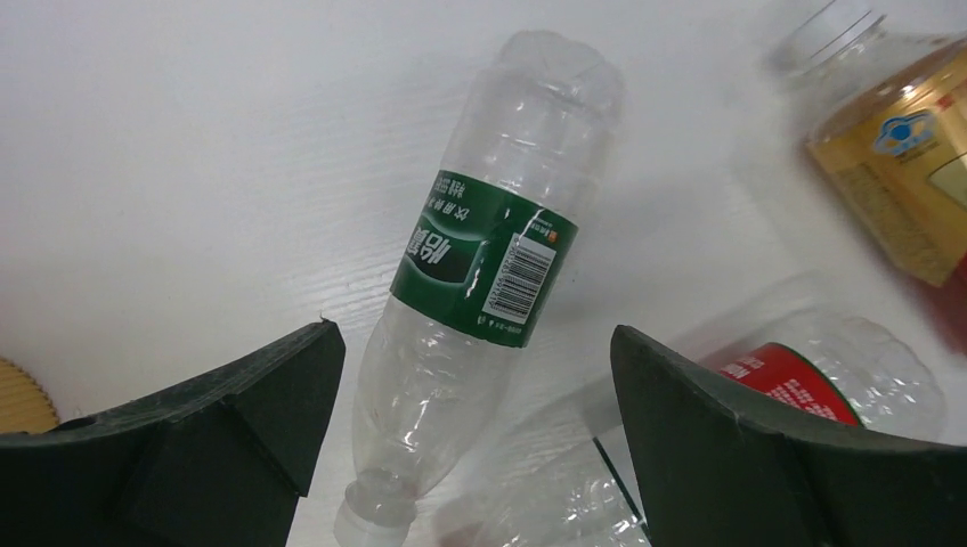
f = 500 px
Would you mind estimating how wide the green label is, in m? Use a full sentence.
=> Edge to edge, the green label spans 0.058 metres.
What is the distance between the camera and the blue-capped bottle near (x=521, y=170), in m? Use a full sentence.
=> The blue-capped bottle near (x=521, y=170) lies at roughly 0.181 metres from the camera.
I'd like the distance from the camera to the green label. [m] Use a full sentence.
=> The depth of the green label is 0.181 metres.
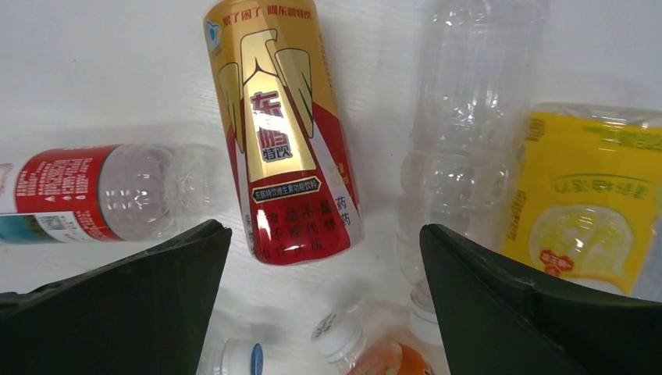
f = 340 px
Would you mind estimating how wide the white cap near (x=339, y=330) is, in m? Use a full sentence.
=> Edge to edge, the white cap near (x=339, y=330) spans 0.031 metres.
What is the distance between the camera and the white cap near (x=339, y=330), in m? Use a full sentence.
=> The white cap near (x=339, y=330) lies at roughly 0.205 metres from the camera.
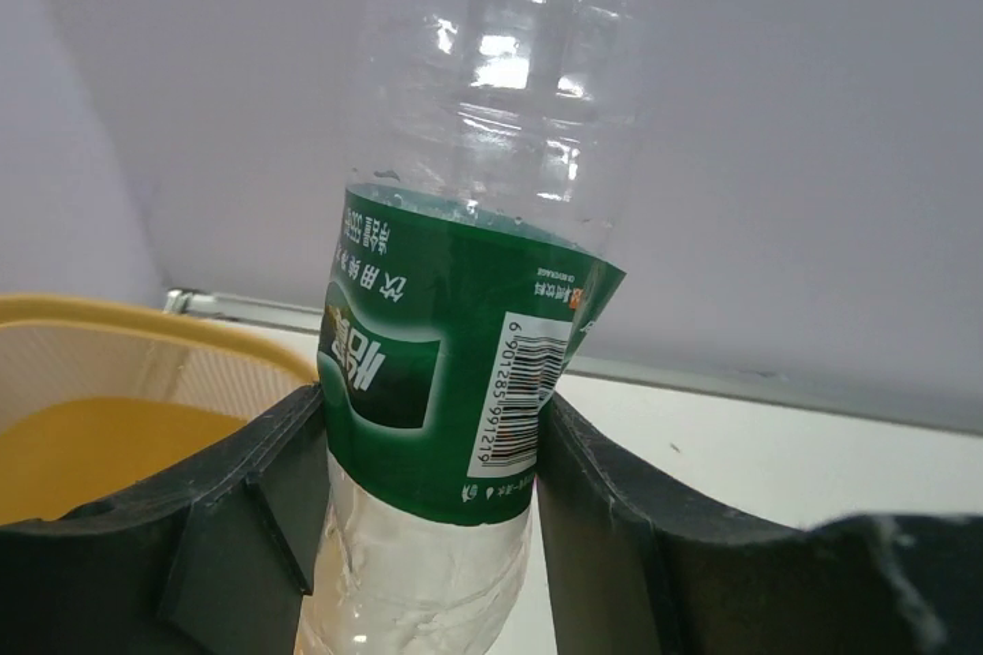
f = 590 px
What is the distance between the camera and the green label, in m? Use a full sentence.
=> The green label lies at roughly 0.101 metres from the camera.
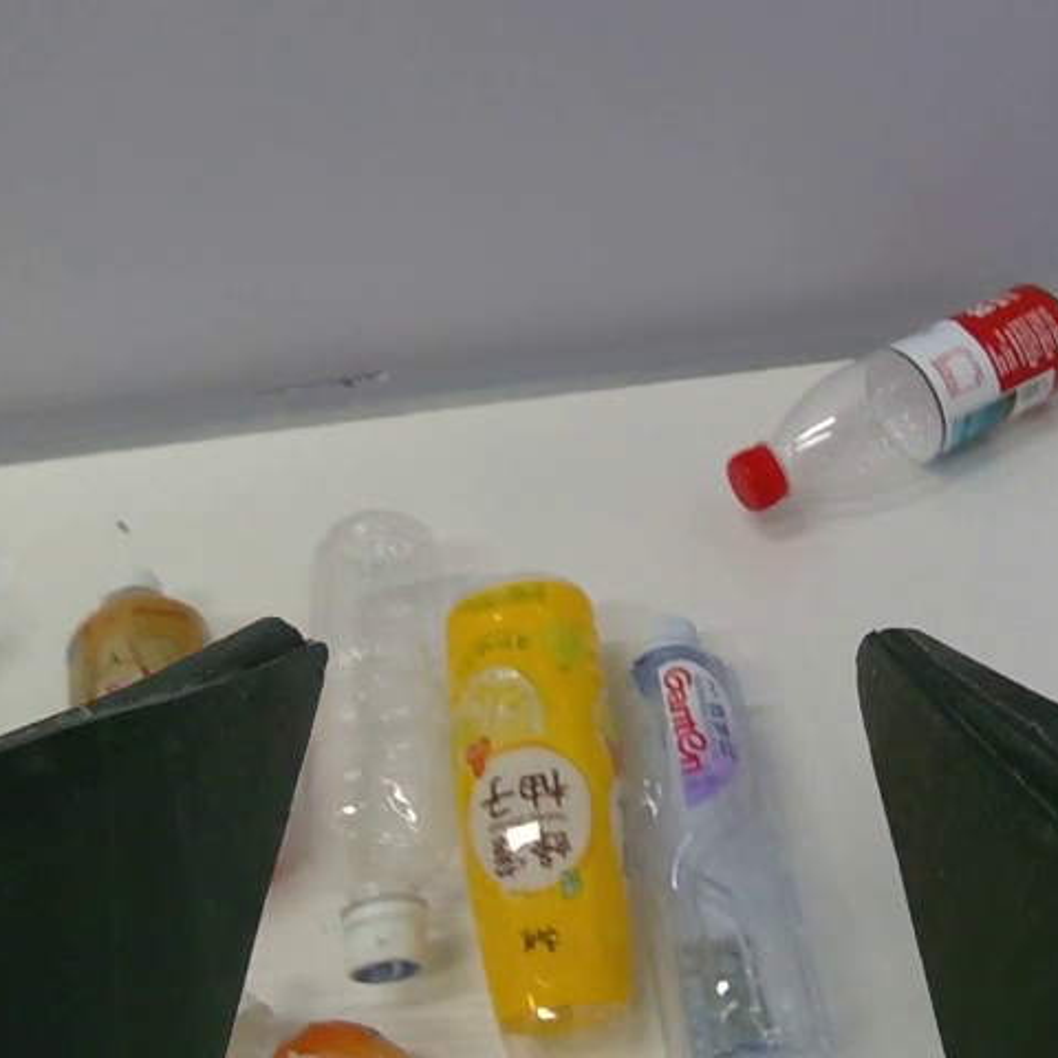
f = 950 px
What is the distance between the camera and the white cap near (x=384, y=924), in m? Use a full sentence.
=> The white cap near (x=384, y=924) lies at roughly 0.348 metres from the camera.
